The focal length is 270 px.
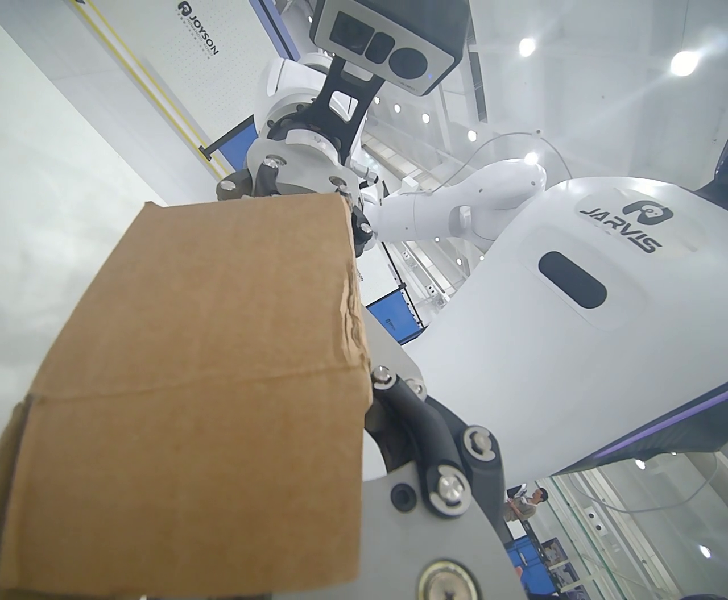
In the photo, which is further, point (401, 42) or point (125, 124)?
point (125, 124)

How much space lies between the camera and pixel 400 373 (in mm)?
90

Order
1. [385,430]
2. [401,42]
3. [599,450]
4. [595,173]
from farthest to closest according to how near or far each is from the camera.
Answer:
[595,173] → [599,450] → [401,42] → [385,430]

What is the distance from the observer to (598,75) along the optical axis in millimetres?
2913

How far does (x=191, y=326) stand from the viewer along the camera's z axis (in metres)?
0.064

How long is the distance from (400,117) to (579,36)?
4170mm

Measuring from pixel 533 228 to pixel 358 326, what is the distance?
29.7 centimetres

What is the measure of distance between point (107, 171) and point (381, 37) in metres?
0.515

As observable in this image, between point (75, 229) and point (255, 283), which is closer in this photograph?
point (255, 283)

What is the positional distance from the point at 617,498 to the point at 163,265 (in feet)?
24.271

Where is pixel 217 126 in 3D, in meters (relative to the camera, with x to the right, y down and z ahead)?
(-1.225, -1.680, 2.470)

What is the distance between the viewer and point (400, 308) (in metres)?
4.086

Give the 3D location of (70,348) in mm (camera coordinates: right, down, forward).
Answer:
(-67, 10, 61)

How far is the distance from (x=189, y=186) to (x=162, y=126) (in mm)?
543

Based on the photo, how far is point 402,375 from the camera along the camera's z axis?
90 millimetres

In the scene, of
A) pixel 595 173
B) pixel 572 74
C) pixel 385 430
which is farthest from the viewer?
pixel 595 173

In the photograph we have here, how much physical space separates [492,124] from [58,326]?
6.159 metres

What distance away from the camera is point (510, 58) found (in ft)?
12.177

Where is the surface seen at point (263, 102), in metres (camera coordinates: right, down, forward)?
(-0.075, -0.178, 0.231)

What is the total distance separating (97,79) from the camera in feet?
5.631

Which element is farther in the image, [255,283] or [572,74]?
[572,74]

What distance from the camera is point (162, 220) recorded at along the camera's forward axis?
0.095 metres

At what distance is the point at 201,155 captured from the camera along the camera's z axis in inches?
99.74
